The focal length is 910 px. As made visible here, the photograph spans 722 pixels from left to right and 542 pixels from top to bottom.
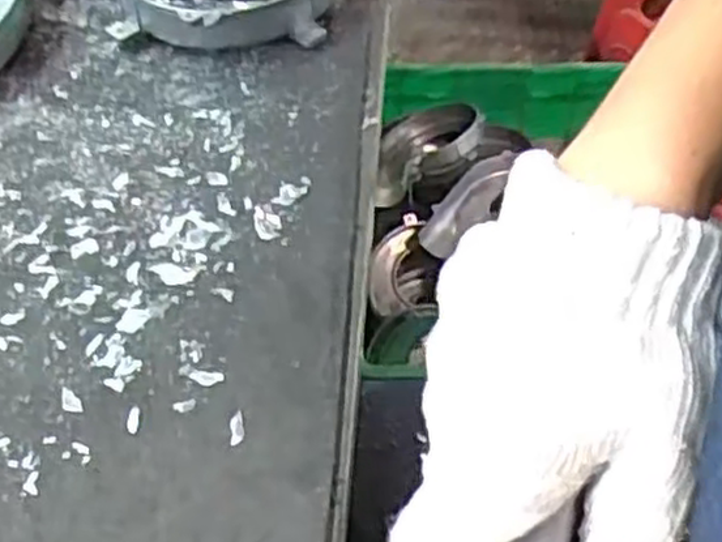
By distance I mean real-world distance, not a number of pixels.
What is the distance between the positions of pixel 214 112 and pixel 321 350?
0.162m

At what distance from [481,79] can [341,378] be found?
0.895m

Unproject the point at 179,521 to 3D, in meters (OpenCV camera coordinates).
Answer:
(-0.065, 0.089, 0.328)

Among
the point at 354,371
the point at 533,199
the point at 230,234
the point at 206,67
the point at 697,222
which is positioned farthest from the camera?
the point at 206,67

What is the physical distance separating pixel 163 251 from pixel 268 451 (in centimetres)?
11.7

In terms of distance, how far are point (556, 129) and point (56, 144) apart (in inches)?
36.15

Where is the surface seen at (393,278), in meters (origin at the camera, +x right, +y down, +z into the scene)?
(0.041, 0.010, 1.155)

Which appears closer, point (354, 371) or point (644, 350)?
point (644, 350)

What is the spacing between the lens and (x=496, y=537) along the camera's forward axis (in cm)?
25.3

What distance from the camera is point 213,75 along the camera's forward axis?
500mm

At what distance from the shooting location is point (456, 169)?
3.818 feet

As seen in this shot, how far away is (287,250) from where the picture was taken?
1.372 ft

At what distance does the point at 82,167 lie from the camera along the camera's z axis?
451 mm

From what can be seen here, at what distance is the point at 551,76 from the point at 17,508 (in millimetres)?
1004

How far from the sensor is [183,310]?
39.5 centimetres

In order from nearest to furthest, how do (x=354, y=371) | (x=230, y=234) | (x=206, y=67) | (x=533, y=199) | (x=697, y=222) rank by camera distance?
(x=697, y=222)
(x=533, y=199)
(x=354, y=371)
(x=230, y=234)
(x=206, y=67)

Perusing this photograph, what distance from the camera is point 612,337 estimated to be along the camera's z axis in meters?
0.245

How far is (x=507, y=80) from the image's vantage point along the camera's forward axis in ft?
3.969

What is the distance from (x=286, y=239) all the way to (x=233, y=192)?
0.133 ft

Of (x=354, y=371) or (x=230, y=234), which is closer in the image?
(x=354, y=371)

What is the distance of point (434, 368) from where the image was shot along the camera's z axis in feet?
0.939

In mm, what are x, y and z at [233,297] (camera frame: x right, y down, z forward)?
(-56, 11, 400)
